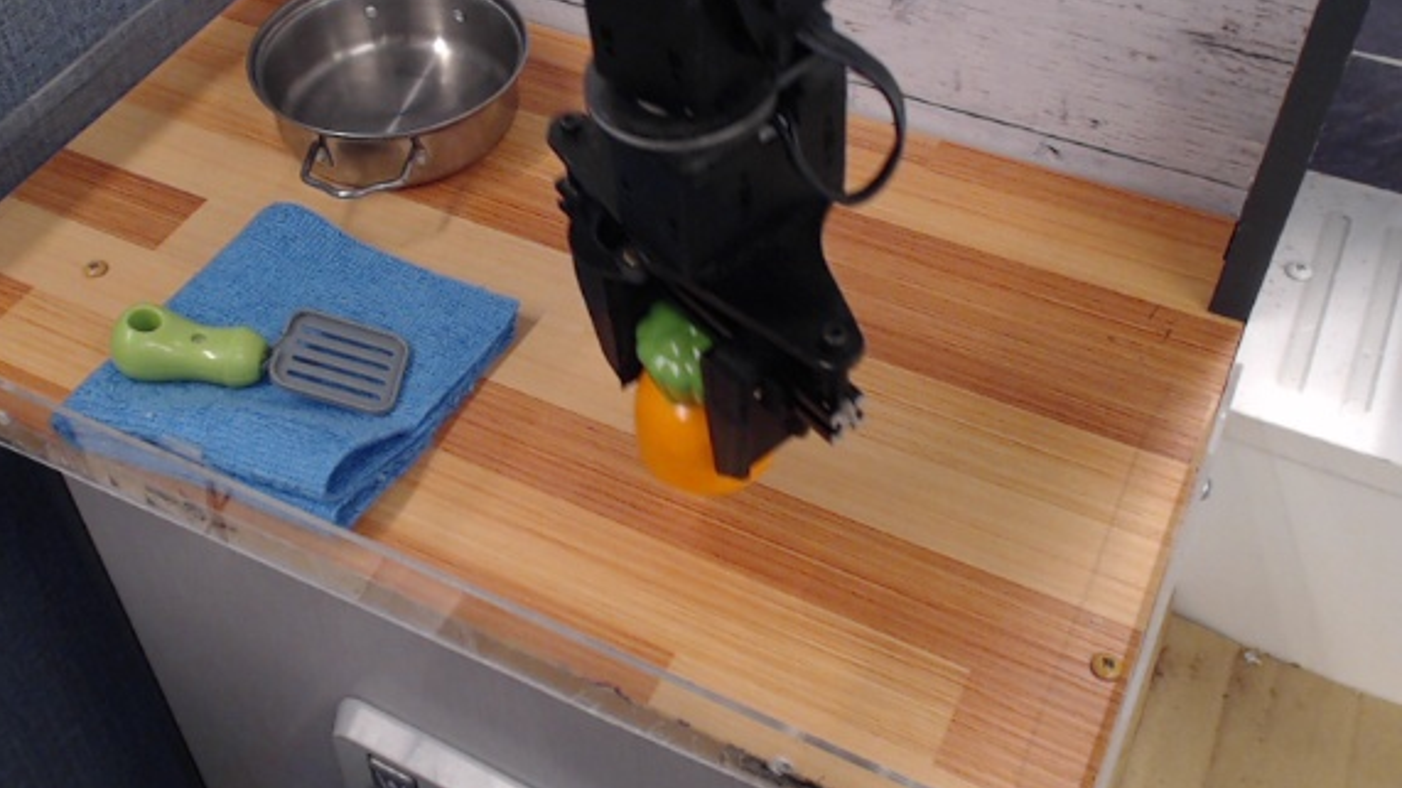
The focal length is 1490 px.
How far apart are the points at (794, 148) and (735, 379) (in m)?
0.052
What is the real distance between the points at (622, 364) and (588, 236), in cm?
4.6
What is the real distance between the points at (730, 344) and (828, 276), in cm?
2.9
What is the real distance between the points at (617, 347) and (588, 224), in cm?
3.9
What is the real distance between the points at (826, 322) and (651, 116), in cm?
5.9
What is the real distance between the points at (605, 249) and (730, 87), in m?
0.076
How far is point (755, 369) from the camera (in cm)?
32.6
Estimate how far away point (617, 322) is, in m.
0.377
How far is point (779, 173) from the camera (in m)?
0.321
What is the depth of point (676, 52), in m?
0.281
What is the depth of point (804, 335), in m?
0.312
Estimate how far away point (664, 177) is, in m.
0.308
